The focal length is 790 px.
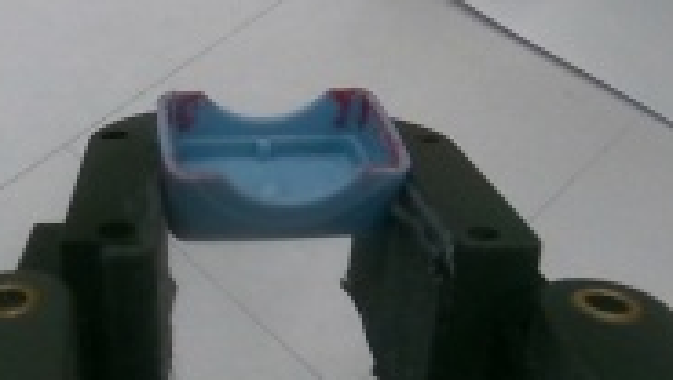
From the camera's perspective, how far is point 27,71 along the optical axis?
7.92 inches

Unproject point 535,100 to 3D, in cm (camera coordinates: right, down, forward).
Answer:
(4.7, -2.1, 20.6)

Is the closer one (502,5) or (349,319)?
(349,319)

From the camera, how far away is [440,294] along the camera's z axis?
0.287 feet

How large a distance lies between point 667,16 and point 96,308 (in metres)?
0.191

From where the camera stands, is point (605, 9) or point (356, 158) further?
point (605, 9)

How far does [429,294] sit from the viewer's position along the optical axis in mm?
90

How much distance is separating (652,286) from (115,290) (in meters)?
0.130

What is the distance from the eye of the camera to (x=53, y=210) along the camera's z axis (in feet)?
0.572

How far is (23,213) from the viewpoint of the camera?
0.173m

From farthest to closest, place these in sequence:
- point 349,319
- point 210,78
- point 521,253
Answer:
point 210,78
point 349,319
point 521,253

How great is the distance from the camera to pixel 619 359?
75mm

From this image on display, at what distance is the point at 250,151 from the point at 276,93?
92 mm

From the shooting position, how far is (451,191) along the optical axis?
99 mm

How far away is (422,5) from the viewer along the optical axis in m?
0.225

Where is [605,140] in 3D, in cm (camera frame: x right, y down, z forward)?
(6.1, -1.1, 19.9)

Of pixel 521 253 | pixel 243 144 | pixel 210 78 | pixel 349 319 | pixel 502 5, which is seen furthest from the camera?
pixel 502 5

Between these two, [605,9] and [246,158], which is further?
[605,9]

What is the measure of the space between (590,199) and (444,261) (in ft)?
0.359

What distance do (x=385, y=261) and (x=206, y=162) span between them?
0.092 ft

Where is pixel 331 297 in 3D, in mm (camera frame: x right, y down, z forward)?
(-2, 23, 166)

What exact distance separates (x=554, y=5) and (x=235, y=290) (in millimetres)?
121

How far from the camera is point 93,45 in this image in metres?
0.208
